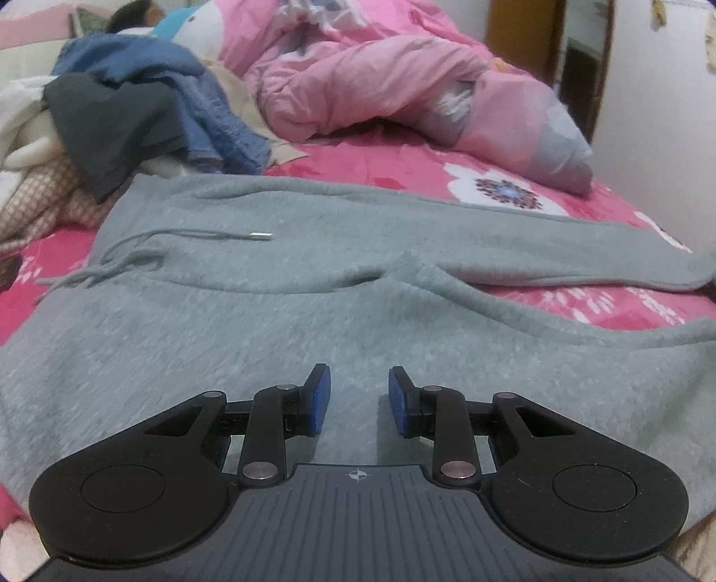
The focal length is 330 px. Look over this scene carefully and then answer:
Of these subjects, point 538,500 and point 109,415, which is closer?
point 538,500

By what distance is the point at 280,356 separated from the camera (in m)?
0.183

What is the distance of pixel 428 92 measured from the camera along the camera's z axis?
612 millimetres

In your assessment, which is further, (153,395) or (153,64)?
(153,64)

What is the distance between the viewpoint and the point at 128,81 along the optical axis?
27.8 centimetres

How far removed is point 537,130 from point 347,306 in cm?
63.9

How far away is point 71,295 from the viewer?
0.187m

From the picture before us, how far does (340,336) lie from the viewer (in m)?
0.199

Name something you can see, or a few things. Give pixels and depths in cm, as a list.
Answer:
- pink flowered bedcover (492, 191): 52.4 cm
- bunched pink quilt (403, 81): 58.2 cm

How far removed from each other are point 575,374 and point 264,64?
2.589 feet

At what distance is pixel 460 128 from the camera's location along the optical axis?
2.123ft

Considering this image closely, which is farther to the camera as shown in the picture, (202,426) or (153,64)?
(153,64)

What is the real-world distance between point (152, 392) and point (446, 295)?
0.612 feet

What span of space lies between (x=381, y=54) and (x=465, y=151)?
0.284 metres

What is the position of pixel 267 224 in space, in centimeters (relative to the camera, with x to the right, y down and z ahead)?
(-9.2, -7.0, 32.0)

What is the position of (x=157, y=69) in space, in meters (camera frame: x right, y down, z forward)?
(-0.261, -0.291, 0.301)

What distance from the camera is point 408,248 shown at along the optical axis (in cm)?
31.4

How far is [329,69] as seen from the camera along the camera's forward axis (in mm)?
558
